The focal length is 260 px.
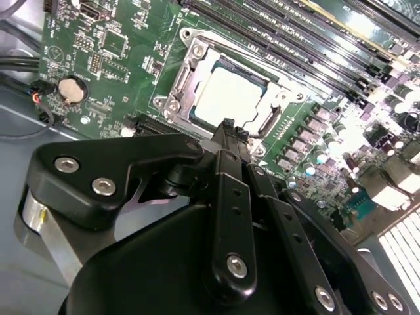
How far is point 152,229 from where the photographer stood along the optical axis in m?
0.071

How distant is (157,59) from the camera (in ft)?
0.627

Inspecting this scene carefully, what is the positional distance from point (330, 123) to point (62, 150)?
0.627 feet

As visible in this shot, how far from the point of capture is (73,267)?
0.209ft

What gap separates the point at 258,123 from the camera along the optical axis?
203 mm

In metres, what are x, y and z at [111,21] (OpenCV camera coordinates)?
(-0.068, -0.094, 0.181)

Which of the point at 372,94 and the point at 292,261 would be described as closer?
the point at 292,261

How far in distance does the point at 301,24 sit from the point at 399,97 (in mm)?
90

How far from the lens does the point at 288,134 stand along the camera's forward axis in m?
0.213

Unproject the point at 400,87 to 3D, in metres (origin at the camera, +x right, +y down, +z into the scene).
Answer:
(0.137, -0.049, 0.184)

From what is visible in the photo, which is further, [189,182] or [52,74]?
[52,74]

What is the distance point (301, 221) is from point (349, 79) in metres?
0.126

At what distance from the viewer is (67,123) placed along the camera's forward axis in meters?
0.229

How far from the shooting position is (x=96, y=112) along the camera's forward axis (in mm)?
220

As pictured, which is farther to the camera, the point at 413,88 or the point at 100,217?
the point at 413,88

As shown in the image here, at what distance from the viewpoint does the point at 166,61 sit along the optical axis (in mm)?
191

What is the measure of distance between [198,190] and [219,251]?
0.154 ft

